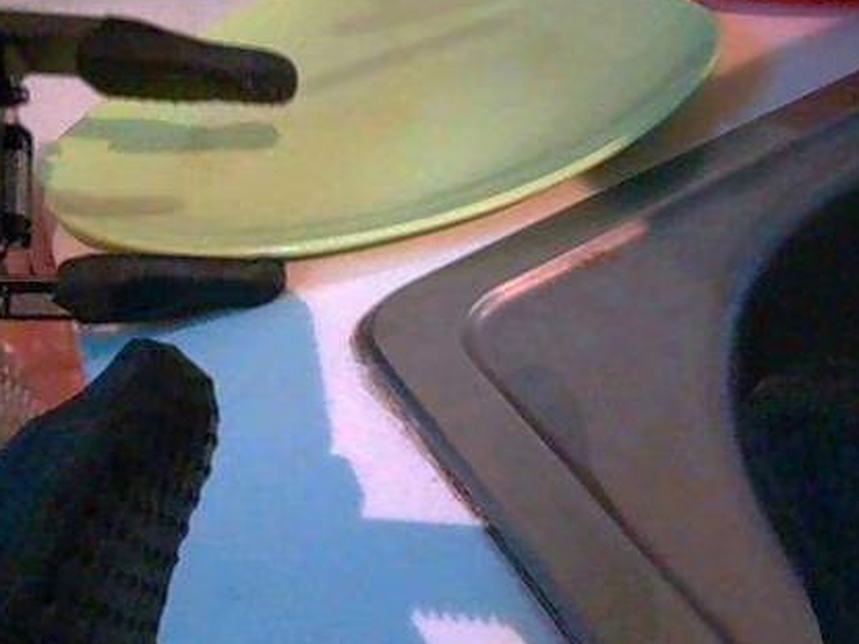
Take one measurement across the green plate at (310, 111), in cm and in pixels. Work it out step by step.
Physical size ≈ 23.2 cm
Edges: (47, 178), (709, 12)
Size in the image = sqrt((709 - 47)^2 + (178 - 12)^2) = 682 px
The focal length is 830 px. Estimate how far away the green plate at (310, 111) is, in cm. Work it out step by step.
Distance = focal length * physical size / size in the image = 830 * 23.2 / 682 = 28.2 cm
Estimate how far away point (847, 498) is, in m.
0.080
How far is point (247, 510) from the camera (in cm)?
18.2
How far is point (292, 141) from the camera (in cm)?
29.4
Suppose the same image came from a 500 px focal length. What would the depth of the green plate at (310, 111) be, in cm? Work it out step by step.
Distance = focal length * physical size / size in the image = 500 * 23.2 / 682 = 17.0 cm
